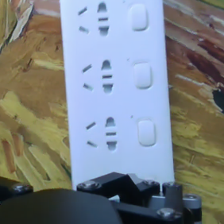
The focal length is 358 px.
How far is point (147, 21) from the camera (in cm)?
25.5
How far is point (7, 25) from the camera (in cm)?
28.3
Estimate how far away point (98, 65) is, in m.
0.255
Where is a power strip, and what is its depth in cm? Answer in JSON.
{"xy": [118, 74], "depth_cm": 25.5}
